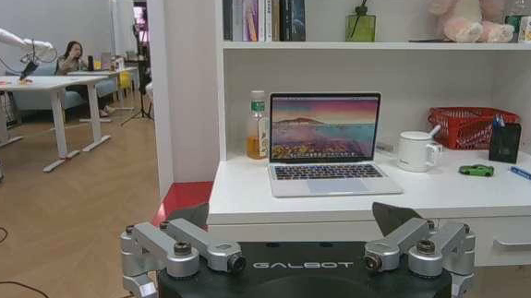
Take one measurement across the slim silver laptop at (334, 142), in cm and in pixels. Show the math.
Physical span ≈ 25.8 cm
Edges: (333, 93), (336, 195)
Apparent span = √((336 - 333)² + (195 - 93)²) = 102 px
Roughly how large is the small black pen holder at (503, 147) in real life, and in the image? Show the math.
Physical span ≈ 11.7 cm
Edges: (502, 162), (507, 122)
Apparent span = √((507 - 502)² + (162 - 122)²) = 40 px
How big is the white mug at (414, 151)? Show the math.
Physical span ≈ 10.5 cm
Edges: (398, 149), (439, 154)
Apparent span = √((439 - 398)² + (154 - 149)²) = 41 px
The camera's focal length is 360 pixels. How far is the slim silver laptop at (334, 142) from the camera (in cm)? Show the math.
Distance = focal length · physical span / apparent span = 360 · 25.8 / 102 = 91.1 cm
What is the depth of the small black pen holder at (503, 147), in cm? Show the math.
Distance = focal length · physical span / apparent span = 360 · 11.7 / 40 = 105.3 cm
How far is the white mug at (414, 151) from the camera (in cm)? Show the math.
Distance = focal length · physical span / apparent span = 360 · 10.5 / 41 = 92.2 cm
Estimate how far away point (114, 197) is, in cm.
263.0
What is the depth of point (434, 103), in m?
1.319
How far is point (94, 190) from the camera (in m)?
2.763
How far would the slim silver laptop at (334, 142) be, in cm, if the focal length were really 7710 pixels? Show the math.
Distance = focal length · physical span / apparent span = 7710 · 25.8 / 102 = 1950.2 cm
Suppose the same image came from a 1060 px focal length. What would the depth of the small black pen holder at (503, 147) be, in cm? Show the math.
Distance = focal length · physical span / apparent span = 1060 · 11.7 / 40 = 310.1 cm
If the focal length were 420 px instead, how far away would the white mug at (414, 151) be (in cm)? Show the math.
Distance = focal length · physical span / apparent span = 420 · 10.5 / 41 = 107.6 cm
